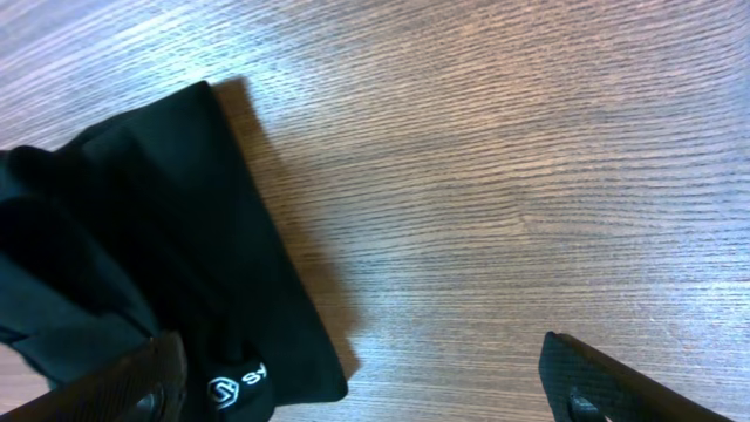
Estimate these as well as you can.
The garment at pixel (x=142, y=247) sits 15 centimeters from the gripper's fingertips.
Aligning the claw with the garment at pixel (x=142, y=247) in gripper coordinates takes 11 centimeters left and 2 centimeters down.
